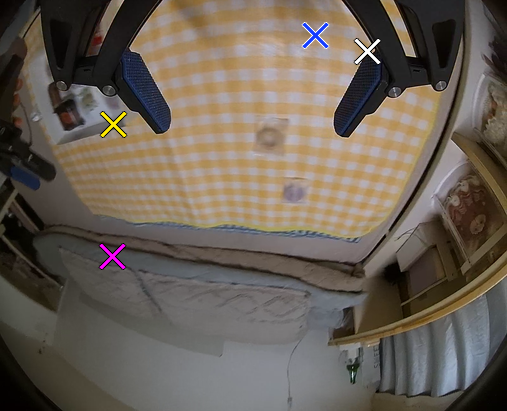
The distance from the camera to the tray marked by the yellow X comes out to 31.2 cm.
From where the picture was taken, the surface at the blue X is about 19.3 cm away.
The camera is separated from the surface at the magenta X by 62.1 cm.
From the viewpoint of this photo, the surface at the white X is 18.9 cm away.
